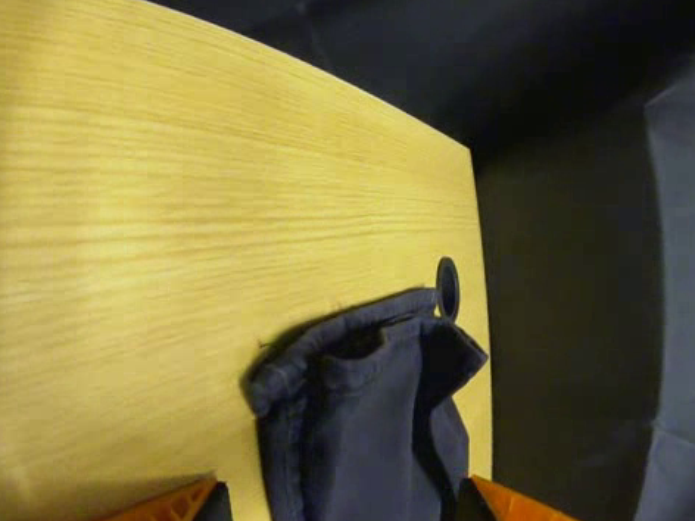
Find the depth of point column 516, row 43. -> It's roughly 15.7 inches from the lens.
Tell me how far into the scene point column 580, row 239 sits, measured from the camera. -> Around 15.3 inches.
I need the depth offset of point column 510, row 78 relative to point column 683, row 55, please. -> About 4.2 inches.
Depth reading at point column 443, row 66? -> 17.5 inches from the camera.
What's the length of the vector from point column 555, row 262 to point column 499, row 323? -> 3.5 inches or so.
does the camera sit more than 7 inches from point column 555, row 262 -> yes
